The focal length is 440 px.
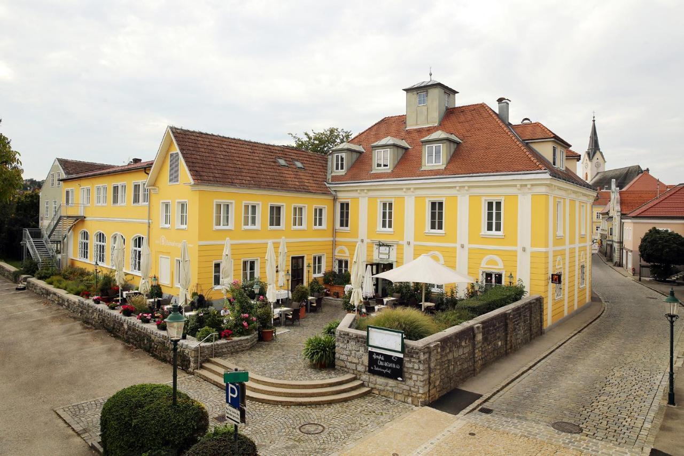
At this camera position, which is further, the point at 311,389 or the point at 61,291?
the point at 61,291

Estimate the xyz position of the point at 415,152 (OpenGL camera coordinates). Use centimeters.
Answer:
(409, 423, -2444)

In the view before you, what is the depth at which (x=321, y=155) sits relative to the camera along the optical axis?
28359mm

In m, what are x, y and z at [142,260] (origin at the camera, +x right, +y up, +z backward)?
(-8.94, -1.44, -19.66)

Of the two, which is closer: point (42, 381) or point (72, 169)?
point (42, 381)

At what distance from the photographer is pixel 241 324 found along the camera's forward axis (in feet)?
48.6

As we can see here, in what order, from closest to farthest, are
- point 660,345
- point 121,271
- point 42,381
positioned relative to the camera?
point 42,381 → point 660,345 → point 121,271

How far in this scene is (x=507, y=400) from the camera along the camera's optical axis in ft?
37.5

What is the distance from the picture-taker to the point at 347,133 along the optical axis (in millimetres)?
41344

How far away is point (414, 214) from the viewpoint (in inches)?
894

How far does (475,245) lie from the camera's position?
20.5 m

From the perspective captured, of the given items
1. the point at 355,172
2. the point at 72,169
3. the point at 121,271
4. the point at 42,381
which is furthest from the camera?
the point at 72,169

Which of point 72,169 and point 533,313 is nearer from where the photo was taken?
point 533,313

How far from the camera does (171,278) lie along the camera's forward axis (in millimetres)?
21609

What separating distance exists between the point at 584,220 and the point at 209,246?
20176mm

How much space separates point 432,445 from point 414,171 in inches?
634

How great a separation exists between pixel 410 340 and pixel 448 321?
315cm

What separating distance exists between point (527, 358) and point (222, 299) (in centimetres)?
1327

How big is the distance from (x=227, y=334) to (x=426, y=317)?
6352 mm

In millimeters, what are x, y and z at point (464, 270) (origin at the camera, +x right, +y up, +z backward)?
(5812, -2001, -20797)

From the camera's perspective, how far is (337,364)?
41.1 ft

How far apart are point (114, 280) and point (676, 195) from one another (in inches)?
1726

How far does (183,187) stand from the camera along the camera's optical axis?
68.6 feet
